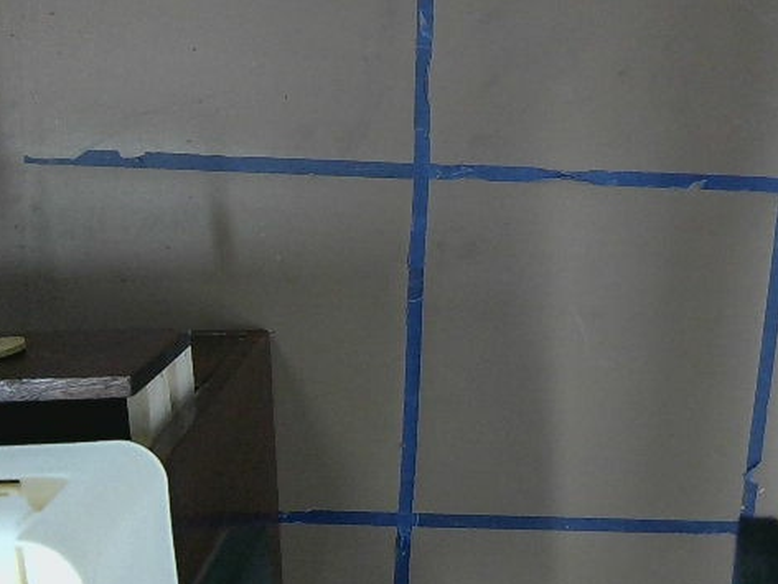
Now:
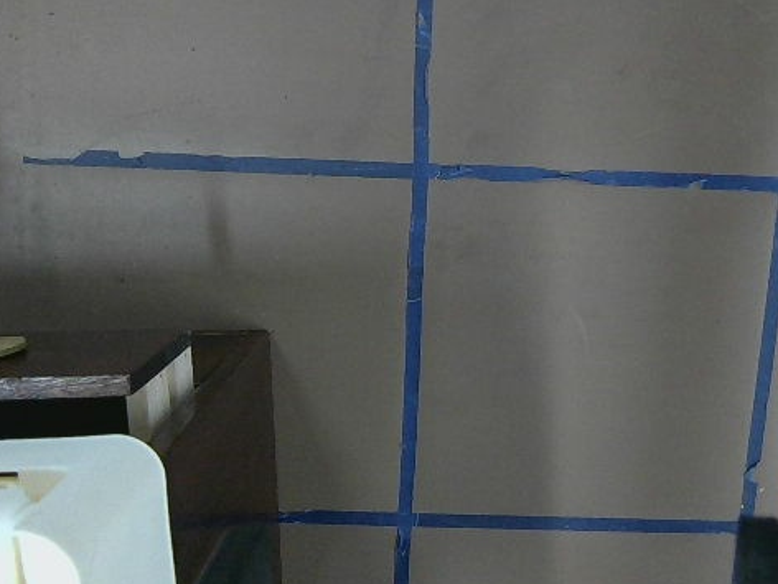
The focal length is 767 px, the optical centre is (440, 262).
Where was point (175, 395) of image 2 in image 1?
[176, 396]
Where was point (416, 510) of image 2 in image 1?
[416, 510]
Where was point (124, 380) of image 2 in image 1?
[125, 381]
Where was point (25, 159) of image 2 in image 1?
[26, 158]
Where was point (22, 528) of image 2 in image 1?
[25, 538]
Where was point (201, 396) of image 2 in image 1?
[202, 398]
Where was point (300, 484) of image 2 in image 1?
[301, 484]
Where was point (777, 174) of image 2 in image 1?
[777, 174]
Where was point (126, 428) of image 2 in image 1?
[127, 431]
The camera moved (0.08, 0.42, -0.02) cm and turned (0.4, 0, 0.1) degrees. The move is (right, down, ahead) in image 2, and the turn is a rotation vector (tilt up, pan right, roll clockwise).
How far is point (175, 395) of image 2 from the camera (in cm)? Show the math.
In image 1: (176, 396)
Lens distortion: small
With the camera's turn undone = (176, 396) rotated by (-0.4, 0, -0.1) degrees = (176, 402)
Shift in y = 402 - 395 = 7 px, too small to triangulate
Depth ~ 35.3 cm
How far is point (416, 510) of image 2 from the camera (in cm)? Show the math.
In image 1: (416, 510)
Lens distortion: small
With the camera's turn undone = (416, 510) rotated by (-0.4, 0, -0.1) degrees = (416, 516)
Shift in y = 516 - 510 = 6 px, too small to triangulate
Depth ~ 52.7 cm
